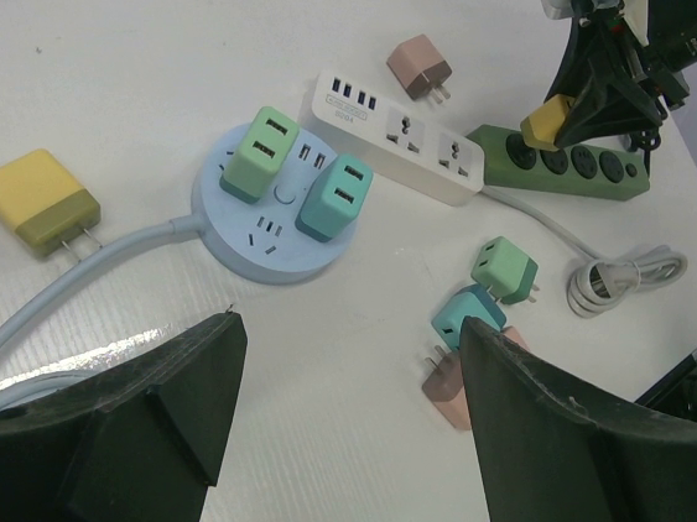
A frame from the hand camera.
<question>Wedging a spacer between the yellow plug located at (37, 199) and the round blue socket hub, should it be placed just right or left of the round blue socket hub in the image?</question>
<answer>left</answer>
<question>Sliding the round blue socket hub toward the white power strip located at (406, 147)? Push it right or left, as the camera sees it?</question>
<answer>right</answer>
<question>Pushed sideways the short way to the frame's border, which border does the yellow plug hit, right or left?</question>
<answer>left</answer>
<question>From the camera's view, which way should the white power strip located at (406, 147) be slid if it is meant to get closer to the green power strip located at (586, 171) sideways: right or left?</question>
<answer>right</answer>
